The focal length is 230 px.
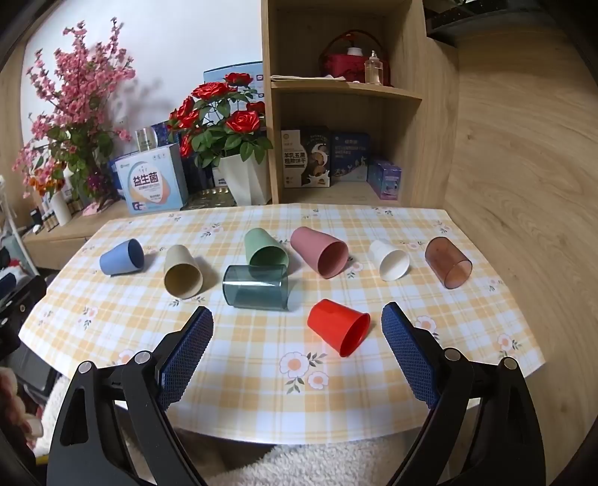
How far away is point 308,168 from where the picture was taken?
0.809m

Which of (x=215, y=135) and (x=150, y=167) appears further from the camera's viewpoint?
(x=150, y=167)

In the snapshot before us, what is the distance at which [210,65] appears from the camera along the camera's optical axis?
690 mm

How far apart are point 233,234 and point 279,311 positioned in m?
0.267

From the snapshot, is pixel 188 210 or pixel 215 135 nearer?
pixel 215 135

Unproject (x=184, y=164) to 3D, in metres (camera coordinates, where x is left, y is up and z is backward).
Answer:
(0.427, 0.326, -0.783)

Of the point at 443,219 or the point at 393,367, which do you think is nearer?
the point at 393,367

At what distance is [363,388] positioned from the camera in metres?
0.243

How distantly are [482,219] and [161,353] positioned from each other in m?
0.659

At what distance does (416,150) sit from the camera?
0.566 meters

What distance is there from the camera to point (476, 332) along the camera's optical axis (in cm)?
28.0

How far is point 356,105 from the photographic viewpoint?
2.546 ft

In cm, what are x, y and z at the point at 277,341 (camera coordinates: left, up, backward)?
(2.6, -13.2, -31.0)

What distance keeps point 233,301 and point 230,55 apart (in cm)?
94.3

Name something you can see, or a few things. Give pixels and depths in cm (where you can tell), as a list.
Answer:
- clear grey-green tumbler [256,287]
- yellow plaid floral tablecloth [262,393]: 24.5 cm
- small red plastic cup [338,326]: 26.6 cm

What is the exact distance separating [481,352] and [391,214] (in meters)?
0.457

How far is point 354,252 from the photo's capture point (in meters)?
0.476

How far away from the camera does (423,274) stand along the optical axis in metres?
0.409
